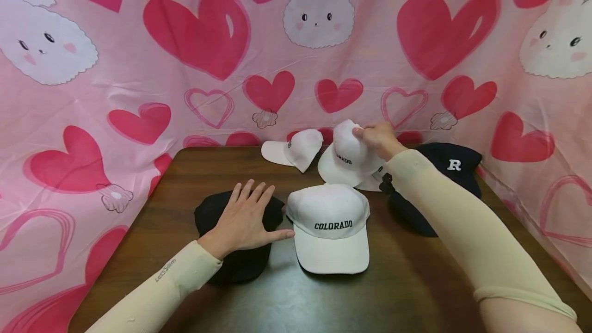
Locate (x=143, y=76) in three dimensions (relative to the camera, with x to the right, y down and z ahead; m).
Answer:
(-0.363, -0.234, 0.508)

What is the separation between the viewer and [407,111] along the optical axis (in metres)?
0.71

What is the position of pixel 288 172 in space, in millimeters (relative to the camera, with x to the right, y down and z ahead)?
(-25, 26, 689)

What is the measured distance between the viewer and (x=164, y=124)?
624 millimetres

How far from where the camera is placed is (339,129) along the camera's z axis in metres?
0.59

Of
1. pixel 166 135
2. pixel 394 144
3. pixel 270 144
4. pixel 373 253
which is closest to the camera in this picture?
pixel 394 144

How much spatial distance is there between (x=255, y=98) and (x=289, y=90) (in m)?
0.11

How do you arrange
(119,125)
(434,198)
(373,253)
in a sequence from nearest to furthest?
1. (434,198)
2. (373,253)
3. (119,125)

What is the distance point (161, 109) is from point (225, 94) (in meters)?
0.18

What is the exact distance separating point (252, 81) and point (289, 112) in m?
0.17

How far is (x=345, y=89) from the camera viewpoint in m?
0.69

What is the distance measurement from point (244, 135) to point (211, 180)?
231mm

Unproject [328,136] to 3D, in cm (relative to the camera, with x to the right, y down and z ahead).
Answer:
(11.1, -11.4, 76.0)

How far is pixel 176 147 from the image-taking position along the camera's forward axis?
74.6cm

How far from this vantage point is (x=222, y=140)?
79.7cm

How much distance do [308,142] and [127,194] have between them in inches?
19.72

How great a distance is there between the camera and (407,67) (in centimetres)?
61.2

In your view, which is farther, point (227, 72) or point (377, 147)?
point (227, 72)

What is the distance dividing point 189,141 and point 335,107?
53.6 centimetres

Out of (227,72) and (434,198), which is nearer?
(434,198)

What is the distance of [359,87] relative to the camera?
681 millimetres

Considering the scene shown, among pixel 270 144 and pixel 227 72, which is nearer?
pixel 227 72

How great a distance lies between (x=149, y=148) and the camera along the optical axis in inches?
24.52
